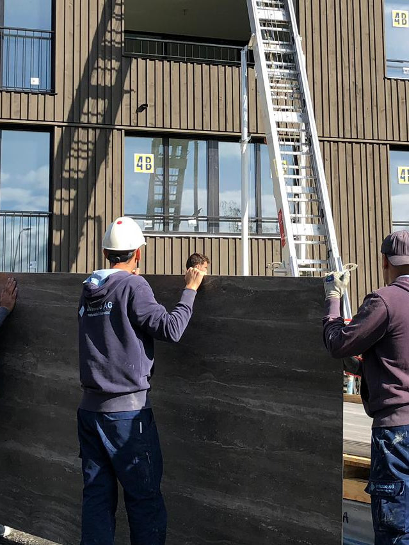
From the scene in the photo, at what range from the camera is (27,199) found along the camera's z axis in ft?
56.1

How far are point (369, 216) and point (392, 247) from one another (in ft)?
43.9

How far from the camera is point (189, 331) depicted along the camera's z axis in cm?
548

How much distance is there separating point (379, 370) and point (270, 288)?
0.73 metres

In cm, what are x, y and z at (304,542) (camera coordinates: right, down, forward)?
(51, 137, 479)

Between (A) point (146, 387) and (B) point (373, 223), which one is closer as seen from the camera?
(A) point (146, 387)

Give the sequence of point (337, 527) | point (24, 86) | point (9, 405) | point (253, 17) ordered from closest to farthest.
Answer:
point (337, 527), point (9, 405), point (253, 17), point (24, 86)

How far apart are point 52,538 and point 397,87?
14.1 metres

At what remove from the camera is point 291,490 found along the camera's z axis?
4853mm

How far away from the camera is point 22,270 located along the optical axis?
56.1 ft

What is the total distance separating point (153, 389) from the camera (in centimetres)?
573

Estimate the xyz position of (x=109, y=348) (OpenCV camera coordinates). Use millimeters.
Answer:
(-525, 425, 5370)

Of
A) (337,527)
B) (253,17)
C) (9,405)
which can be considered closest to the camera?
(337,527)

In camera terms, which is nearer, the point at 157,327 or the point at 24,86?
the point at 157,327

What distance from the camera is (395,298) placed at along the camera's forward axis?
4.65m

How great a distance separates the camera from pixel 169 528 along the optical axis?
5637 millimetres

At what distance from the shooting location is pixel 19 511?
6.75m

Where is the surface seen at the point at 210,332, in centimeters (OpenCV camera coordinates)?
(4, 34, 534)

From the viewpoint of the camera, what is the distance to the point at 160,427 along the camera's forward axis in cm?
570

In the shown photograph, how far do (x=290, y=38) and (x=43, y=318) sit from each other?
10.9 m

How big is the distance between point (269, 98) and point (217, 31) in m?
8.00

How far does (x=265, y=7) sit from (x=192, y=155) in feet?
10.7
